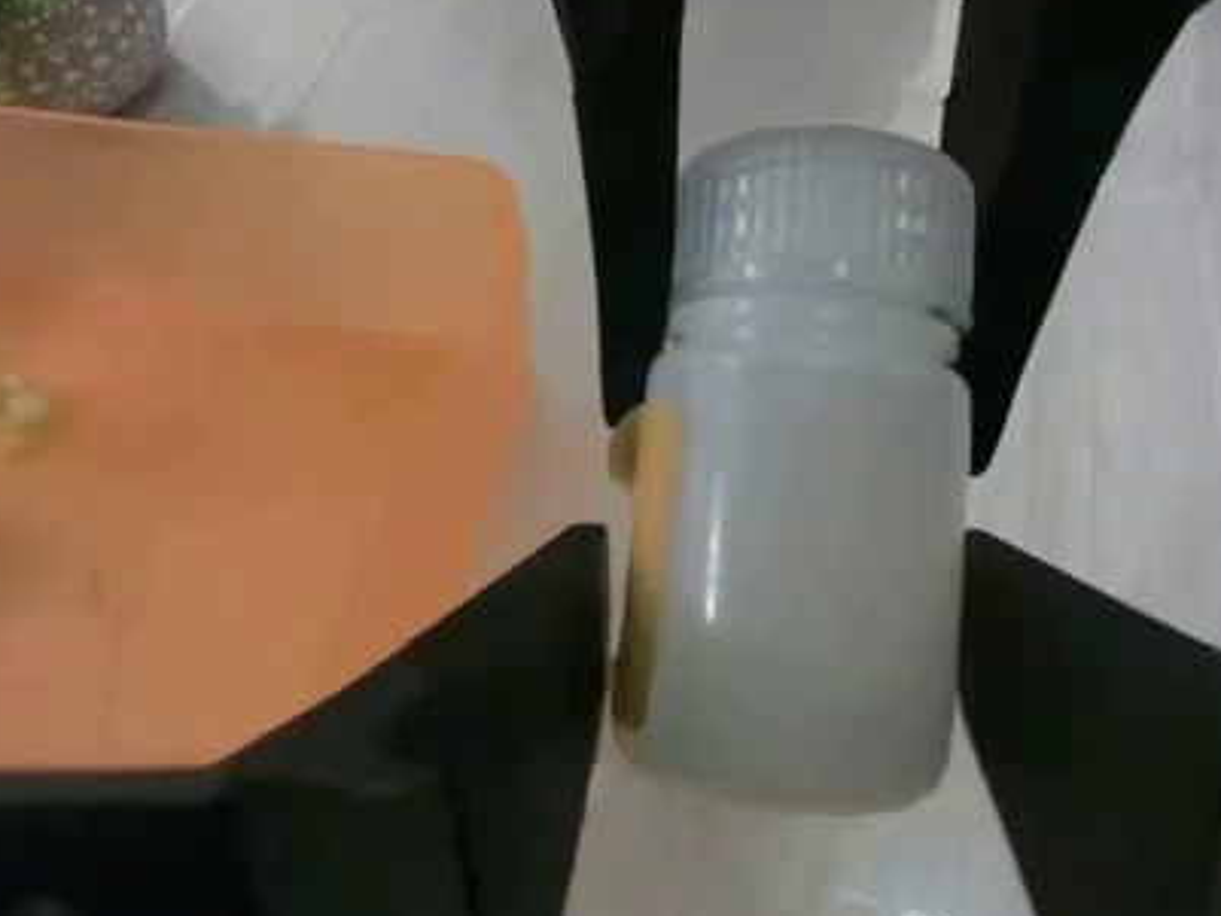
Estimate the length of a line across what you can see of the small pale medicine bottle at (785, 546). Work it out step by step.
Actual size ≈ 6.3 cm
Edge pixels: (772, 798), (808, 130)
Size in pixels = √((808 − 772)² + (798 − 130)²) = 669 px
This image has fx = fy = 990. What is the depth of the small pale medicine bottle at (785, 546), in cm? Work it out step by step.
Depth = focal length × actual size ÷ size in pixels = 990 × 6.3 ÷ 669 = 9.3 cm
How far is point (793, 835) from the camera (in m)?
0.216
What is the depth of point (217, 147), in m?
0.252
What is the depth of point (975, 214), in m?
0.106
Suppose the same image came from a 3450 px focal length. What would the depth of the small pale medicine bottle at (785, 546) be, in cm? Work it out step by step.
Depth = focal length × actual size ÷ size in pixels = 3450 × 6.3 ÷ 669 = 32.5 cm
